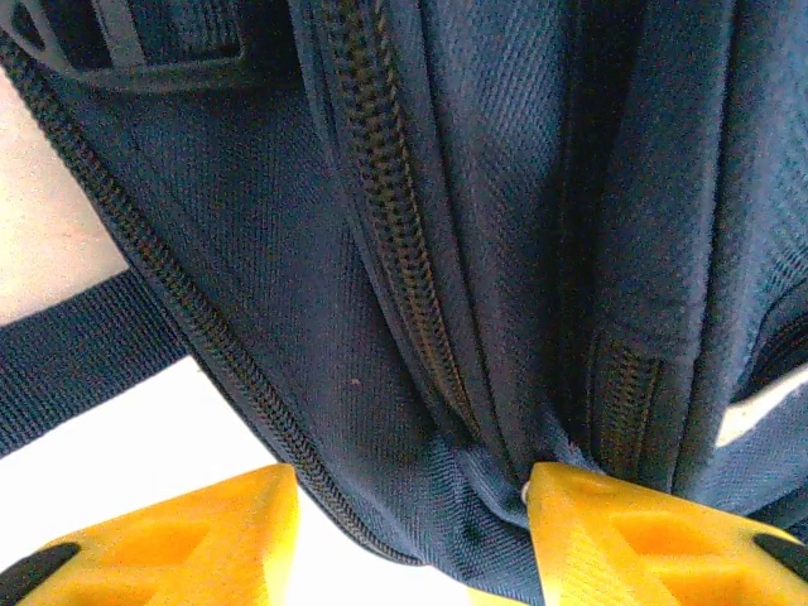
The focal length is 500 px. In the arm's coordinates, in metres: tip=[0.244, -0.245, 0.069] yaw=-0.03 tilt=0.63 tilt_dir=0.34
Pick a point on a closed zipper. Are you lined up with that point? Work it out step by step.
Closed zipper: at (392, 253)
Where the gripper would land if lowered straight down: (397, 473)
Gap right in the picture ≈ -0.005 m
Gap up in the picture ≈ 0.046 m
Picture right, in the arm's axes = (cos(yaw), sin(yaw)) = (cos(-0.03), sin(-0.03)) = (1.000, -0.030)
Picture up, in the arm's axes = (-sin(yaw), cos(yaw)) = (0.030, 1.000)
Move = gap right * picture right + gap up * picture up = -0.005 * (1.000, -0.030) + 0.046 * (0.030, 1.000) = (-0.004, 0.046) m
Target = tip + move = (0.244, -0.245) + (-0.004, 0.046) = (0.240, -0.199) m
Length of the move = sqrt((-0.004)^2 + 0.046^2) = 0.046 m
Lined up (within 0.02 m)? 0.046 >= 0.02, so no
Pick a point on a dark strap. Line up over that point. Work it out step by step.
Dark strap: at (76, 360)
Where the gripper would land if lowered straight down: (397, 473)
Gap right in the picture ≈ -0.051 m
Gap up in the picture ≈ 0.021 m
Picture right, in the arm's axes = (cos(yaw), sin(yaw)) = (cos(-0.03), sin(-0.03)) = (1.000, -0.030)
Picture up, in the arm's axes = (-sin(yaw), cos(yaw)) = (0.030, 1.000)
Move = gap right * picture right + gap up * picture up = -0.051 * (1.000, -0.030) + 0.021 * (0.030, 1.000) = (-0.050, 0.023) m
Target = tip + move = (0.244, -0.245) + (-0.050, 0.023) = (0.194, -0.222) m
Length of the move = sqrt((-0.050)^2 + 0.023^2) = 0.055 m
Lined up before moving (within 0.02 m)? 0.055 >= 0.02, so no
